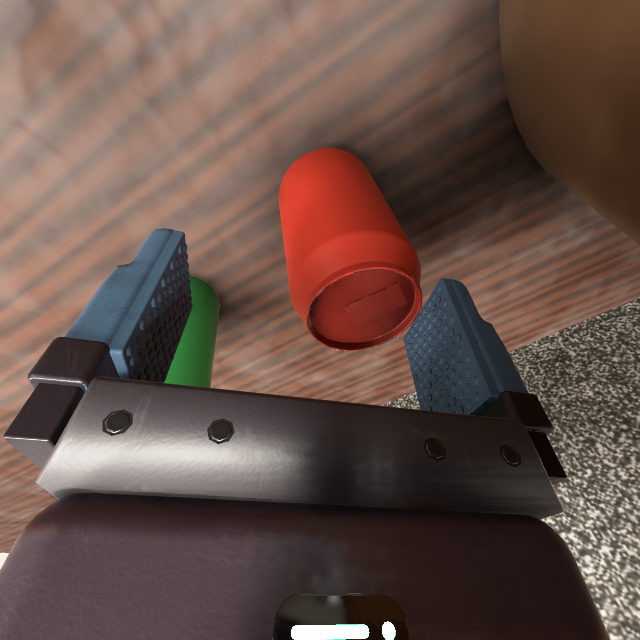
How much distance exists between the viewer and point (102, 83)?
15.9cm

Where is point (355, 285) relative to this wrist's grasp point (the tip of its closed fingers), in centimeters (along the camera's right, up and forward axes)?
(1.7, 0.3, -0.4)

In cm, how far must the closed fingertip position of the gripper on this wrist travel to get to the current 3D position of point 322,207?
4.0

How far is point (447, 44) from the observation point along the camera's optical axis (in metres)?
0.167

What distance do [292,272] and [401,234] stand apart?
48mm

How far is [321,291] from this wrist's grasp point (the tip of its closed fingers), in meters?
0.010

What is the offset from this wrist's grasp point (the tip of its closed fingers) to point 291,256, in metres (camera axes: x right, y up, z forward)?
(-0.009, 0.017, 0.013)

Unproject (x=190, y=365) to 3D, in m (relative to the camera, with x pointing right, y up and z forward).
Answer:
(-0.078, -0.027, 0.194)

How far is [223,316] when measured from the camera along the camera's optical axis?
282 mm

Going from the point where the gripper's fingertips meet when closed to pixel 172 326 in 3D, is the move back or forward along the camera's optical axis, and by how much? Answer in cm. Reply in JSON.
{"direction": "back", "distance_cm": 2.2}

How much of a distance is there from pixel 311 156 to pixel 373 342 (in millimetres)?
108

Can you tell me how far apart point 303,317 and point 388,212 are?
0.200 feet

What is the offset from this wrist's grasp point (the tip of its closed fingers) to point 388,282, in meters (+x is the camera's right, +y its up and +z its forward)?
(0.031, 0.004, -0.003)

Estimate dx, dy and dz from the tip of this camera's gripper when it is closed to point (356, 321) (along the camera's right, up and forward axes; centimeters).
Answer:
(1.9, -1.2, 1.0)

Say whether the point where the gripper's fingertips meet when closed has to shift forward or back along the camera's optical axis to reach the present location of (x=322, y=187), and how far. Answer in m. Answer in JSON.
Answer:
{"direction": "forward", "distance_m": 0.022}

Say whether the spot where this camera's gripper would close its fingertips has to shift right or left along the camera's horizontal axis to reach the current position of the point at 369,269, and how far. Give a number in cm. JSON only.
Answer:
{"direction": "right", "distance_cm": 2.2}

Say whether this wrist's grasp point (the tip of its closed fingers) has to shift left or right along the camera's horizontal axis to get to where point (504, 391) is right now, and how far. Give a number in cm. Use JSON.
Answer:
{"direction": "right", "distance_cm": 5.5}

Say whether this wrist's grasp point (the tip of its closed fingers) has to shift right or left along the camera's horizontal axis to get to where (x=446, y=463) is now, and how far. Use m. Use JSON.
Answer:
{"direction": "right", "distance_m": 0.029}

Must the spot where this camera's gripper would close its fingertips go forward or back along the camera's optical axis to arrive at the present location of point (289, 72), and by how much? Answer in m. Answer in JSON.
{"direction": "forward", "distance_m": 0.036}

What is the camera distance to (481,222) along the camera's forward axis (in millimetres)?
249
